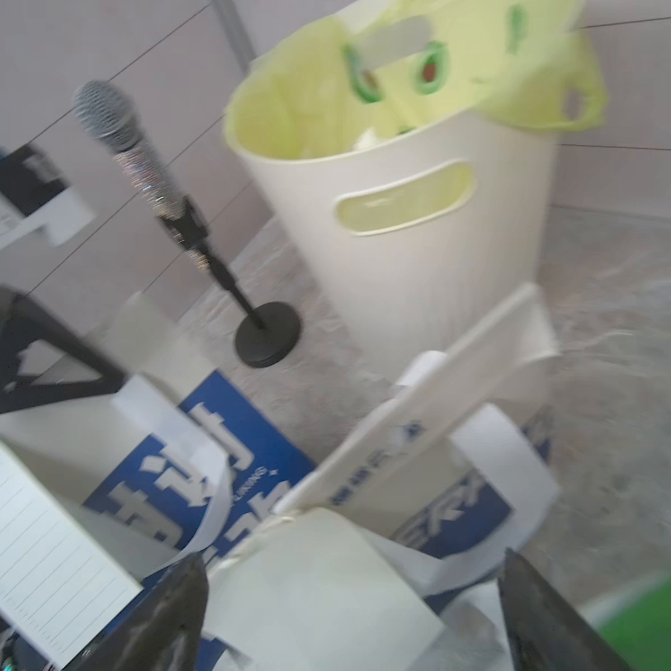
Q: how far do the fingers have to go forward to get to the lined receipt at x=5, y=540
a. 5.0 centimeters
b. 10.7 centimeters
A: b
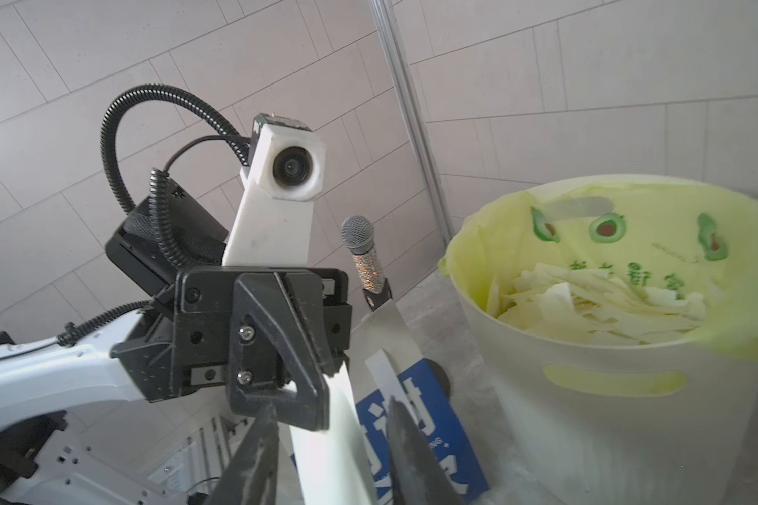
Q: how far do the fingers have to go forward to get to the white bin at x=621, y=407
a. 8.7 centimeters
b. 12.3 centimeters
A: b
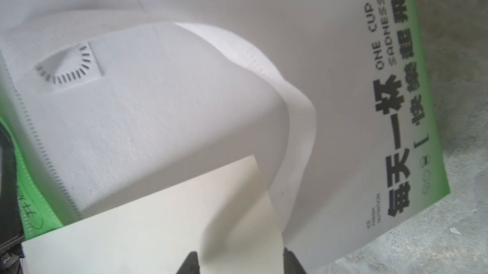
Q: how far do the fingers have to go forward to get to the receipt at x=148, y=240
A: 1.5 centimeters
